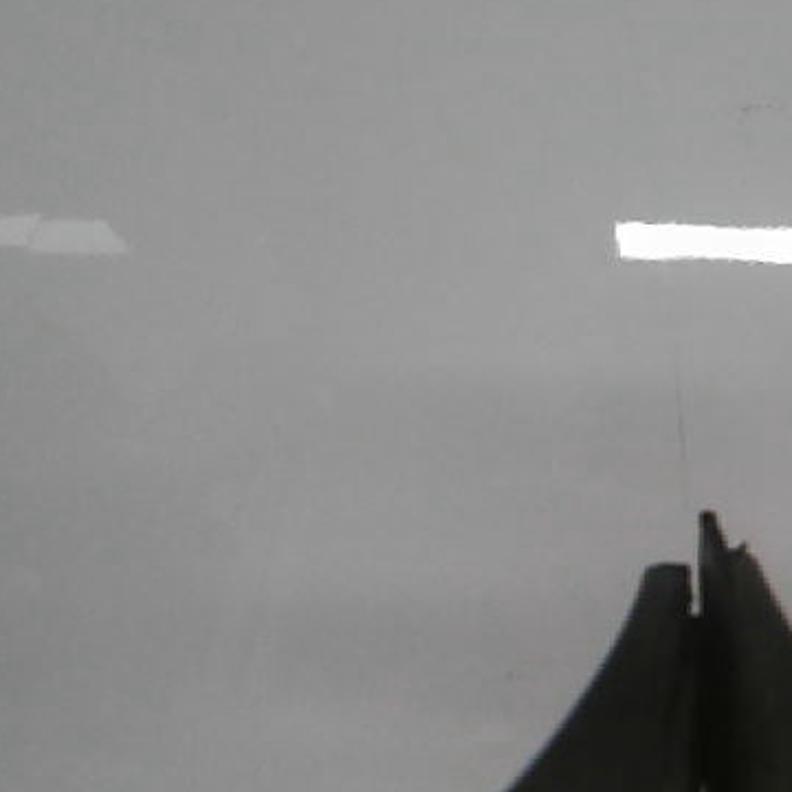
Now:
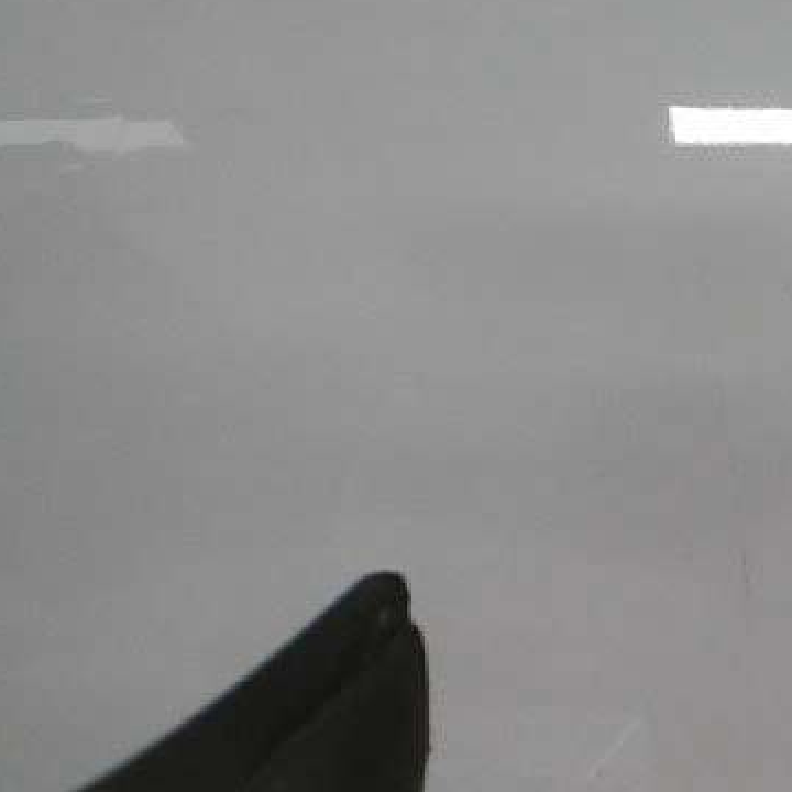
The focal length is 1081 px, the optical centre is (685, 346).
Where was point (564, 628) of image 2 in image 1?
[469, 486]
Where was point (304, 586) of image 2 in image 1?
[167, 436]
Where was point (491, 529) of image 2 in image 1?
[390, 376]
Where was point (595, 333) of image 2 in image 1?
[517, 159]
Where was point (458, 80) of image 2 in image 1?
out of view
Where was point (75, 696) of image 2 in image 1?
out of view
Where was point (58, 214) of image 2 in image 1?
out of view
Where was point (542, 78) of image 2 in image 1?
out of view
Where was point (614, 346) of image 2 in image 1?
[538, 173]
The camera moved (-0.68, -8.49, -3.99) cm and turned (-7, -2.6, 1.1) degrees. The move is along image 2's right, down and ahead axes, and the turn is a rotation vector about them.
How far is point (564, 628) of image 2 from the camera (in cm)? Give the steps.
Same point in image 1: (469, 486)
Lens distortion: small
Corrected for the turn = (469, 486) rotated by (7, 2.6, -1.1) degrees = (523, 356)
Disparity in y = 356 - 628 = -272 px
Pixels from centre = 356 - 346 = 10 px
Depth = (focal length · move down - pixels from centre · move ahead) / disparity = (1081 · (-8.49) - 10 · (-3.99)) / (-272) = (-9177.69 - (-39.9)) / (-272) = -9137.79 / (-272) = 33.6 cm
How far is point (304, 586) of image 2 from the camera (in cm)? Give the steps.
Same point in image 1: (167, 436)
Lens distortion: small
Corrected for the turn = (167, 436) rotated by (7, 2.6, -1.1) degrees = (228, 312)
Disparity in y = 312 - 586 = -274 px
Pixels from centre = 312 - 346 = -34 px
Depth = (focal length · move down - pixels from centre · move ahead) / disparity = (1081 · (-8.49) - (-34) · (-3.99)) / (-274) = (-9177.69 - 135.66) / (-274) = -9313.35 / (-274) = 34.0 cm
